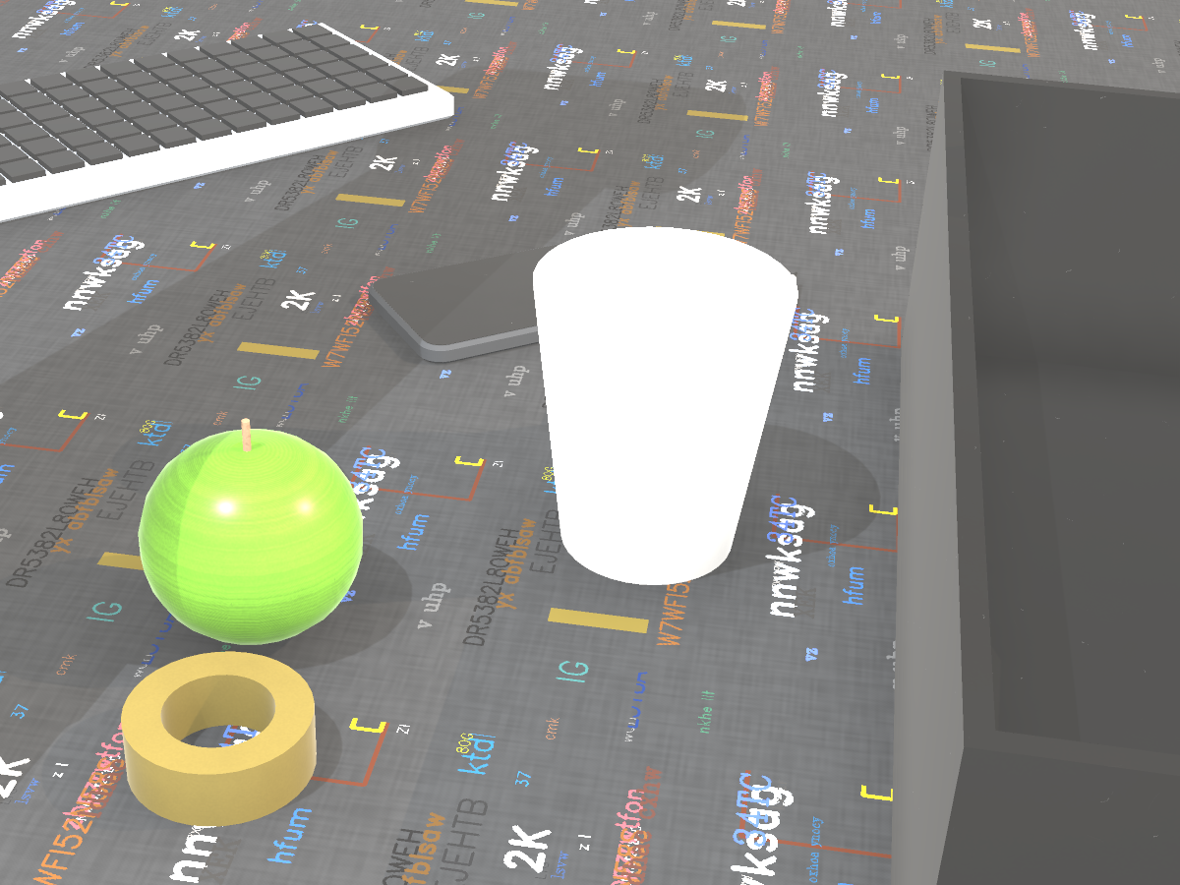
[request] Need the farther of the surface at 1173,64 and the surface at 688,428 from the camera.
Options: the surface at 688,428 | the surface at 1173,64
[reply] the surface at 1173,64
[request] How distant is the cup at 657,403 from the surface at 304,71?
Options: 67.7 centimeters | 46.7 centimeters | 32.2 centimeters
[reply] 46.7 centimeters
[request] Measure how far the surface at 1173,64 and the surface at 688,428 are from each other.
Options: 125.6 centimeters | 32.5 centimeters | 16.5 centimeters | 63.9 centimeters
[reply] 63.9 centimeters
